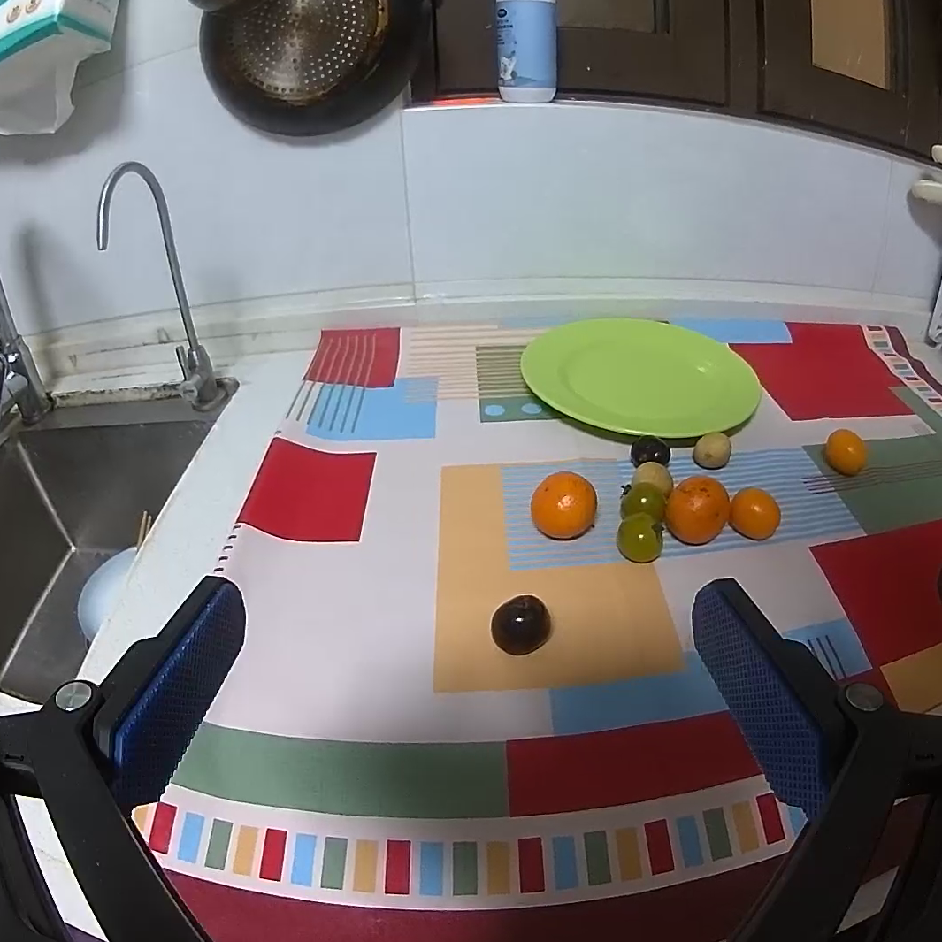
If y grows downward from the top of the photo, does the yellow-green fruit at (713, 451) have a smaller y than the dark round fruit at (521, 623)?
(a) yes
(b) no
a
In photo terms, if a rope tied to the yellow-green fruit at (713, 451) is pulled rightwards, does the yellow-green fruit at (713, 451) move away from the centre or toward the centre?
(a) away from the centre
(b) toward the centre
a
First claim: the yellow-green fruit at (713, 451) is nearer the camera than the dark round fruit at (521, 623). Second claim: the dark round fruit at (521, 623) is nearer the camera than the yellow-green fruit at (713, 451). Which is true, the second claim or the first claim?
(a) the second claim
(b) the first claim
a
